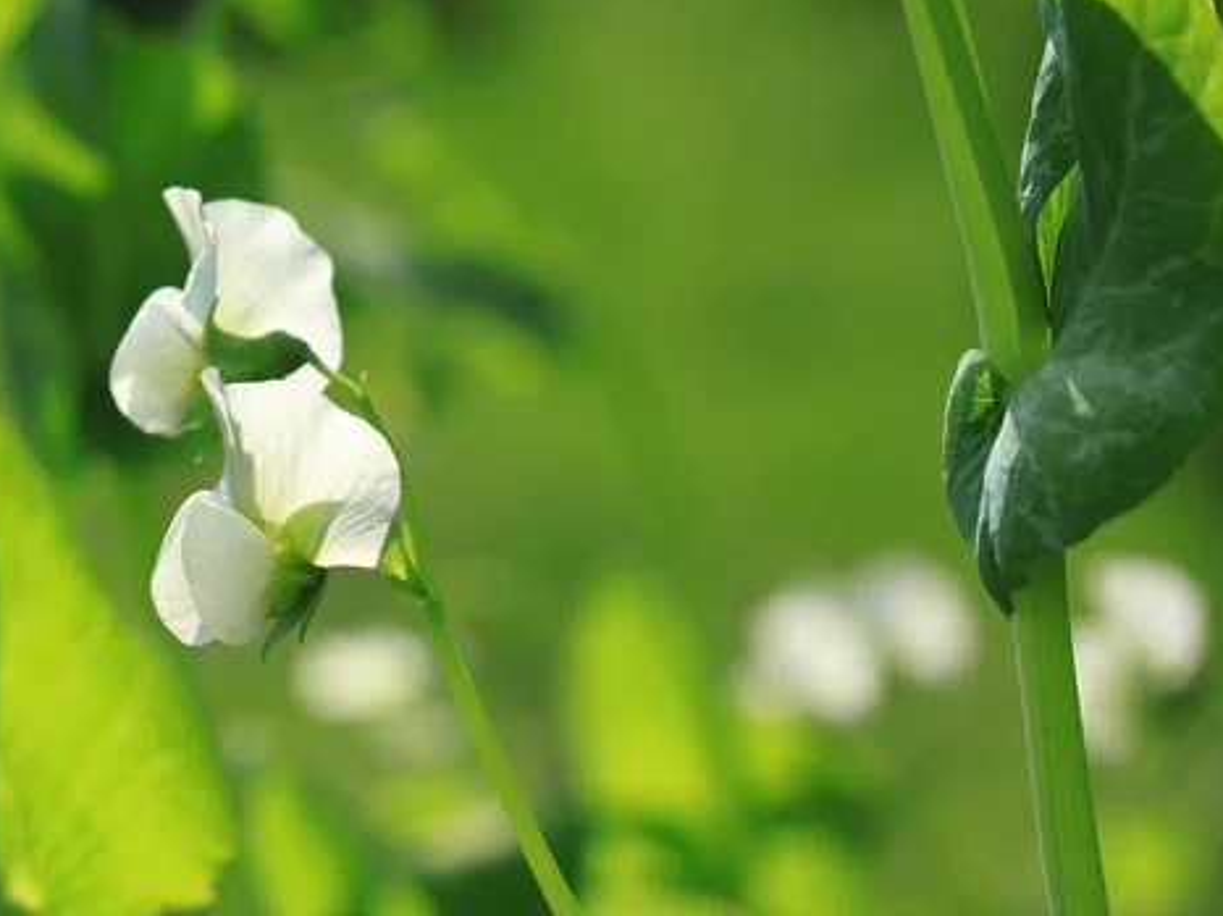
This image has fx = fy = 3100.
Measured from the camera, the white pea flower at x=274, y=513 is 30 centimeters away.
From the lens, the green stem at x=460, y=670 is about 29 centimeters away.
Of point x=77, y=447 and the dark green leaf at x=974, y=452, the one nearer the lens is the dark green leaf at x=974, y=452.
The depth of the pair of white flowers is 30 centimeters.
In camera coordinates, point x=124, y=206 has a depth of 48 centimeters.
